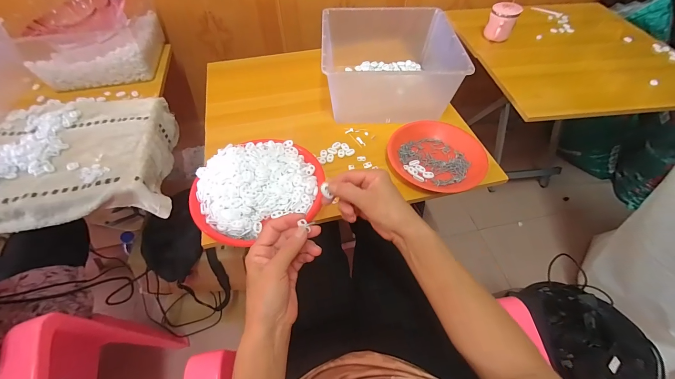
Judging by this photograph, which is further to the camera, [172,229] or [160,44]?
[160,44]

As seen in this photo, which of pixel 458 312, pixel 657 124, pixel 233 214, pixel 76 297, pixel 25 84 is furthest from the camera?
pixel 657 124

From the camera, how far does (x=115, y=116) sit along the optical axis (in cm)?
66.2

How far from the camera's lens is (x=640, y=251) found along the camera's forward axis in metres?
0.682

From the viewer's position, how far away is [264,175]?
526 mm

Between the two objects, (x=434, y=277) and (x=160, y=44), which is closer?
(x=434, y=277)

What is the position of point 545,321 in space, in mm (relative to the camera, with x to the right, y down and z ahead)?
(419, 266, 574)

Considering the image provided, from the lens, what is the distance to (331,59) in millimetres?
748

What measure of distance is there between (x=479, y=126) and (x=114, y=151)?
116.5 cm

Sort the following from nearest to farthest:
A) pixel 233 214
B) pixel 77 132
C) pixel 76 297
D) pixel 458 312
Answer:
pixel 458 312 → pixel 233 214 → pixel 76 297 → pixel 77 132

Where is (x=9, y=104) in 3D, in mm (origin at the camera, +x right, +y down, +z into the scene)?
(-813, -210, 704)

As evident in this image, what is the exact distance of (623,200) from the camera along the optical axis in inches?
41.28

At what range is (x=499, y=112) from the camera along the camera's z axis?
1.023 m

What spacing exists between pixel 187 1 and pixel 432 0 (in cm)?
79.5

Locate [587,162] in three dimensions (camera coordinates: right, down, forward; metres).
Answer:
(1.021, -0.112, 1.164)

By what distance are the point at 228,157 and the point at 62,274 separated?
40.0 cm

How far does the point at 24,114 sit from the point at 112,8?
1.045 feet

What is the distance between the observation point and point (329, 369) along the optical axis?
1.182 feet

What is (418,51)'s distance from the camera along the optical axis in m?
0.786

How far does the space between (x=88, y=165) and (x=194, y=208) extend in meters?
0.274

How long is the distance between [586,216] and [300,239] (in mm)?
1184

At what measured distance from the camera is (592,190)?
1.083 m

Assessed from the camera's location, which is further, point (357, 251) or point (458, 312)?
point (357, 251)
